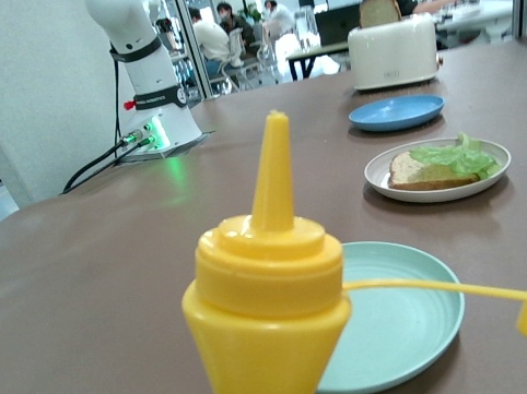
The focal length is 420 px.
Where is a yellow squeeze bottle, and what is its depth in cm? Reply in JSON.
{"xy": [266, 303], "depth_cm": 11.3}
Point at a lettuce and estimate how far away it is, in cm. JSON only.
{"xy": [465, 158], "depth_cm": 54.0}
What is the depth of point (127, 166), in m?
1.044
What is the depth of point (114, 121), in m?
1.373
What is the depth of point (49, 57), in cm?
113.9
